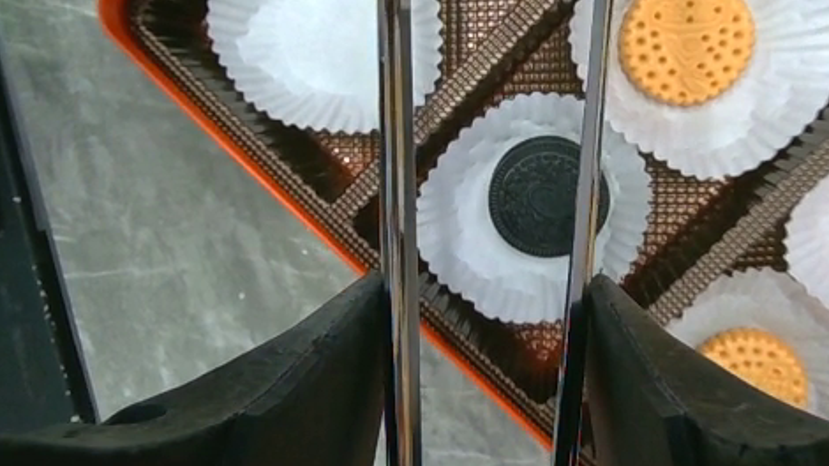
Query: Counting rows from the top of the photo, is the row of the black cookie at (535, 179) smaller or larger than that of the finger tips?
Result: smaller
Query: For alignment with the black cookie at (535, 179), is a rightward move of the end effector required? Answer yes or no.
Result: yes
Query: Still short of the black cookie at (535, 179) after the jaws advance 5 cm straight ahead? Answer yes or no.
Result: yes
